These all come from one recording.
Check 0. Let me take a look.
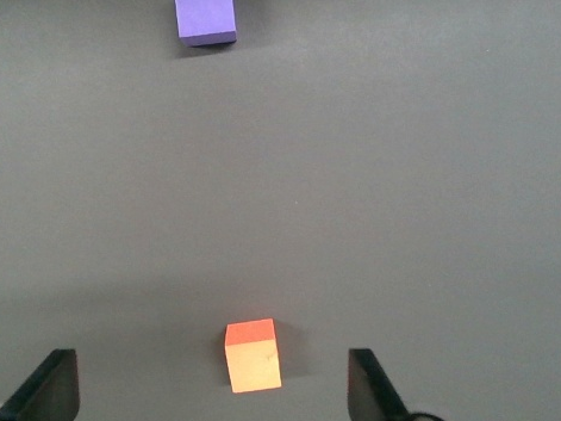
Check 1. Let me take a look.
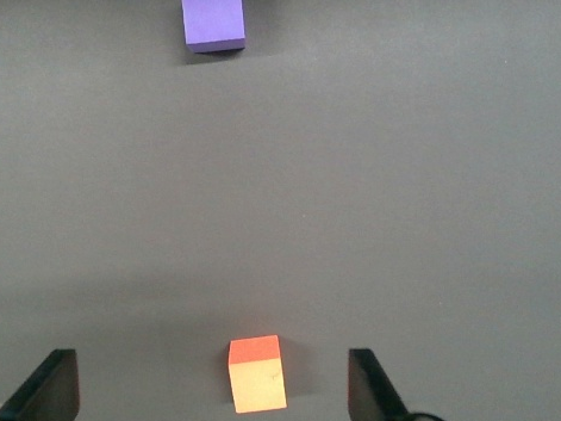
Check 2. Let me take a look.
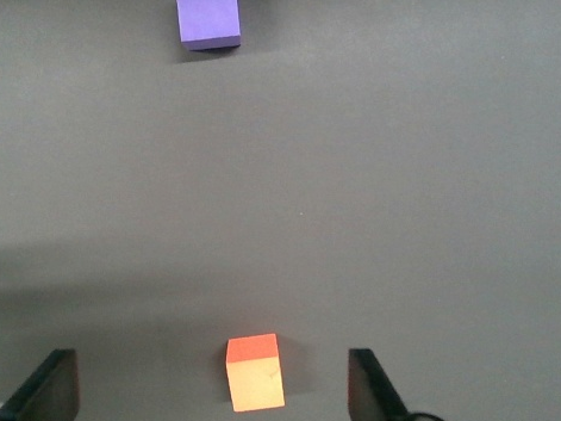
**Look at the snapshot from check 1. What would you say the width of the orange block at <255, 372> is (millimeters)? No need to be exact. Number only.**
64

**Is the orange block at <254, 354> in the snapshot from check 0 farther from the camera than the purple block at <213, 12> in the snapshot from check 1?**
yep

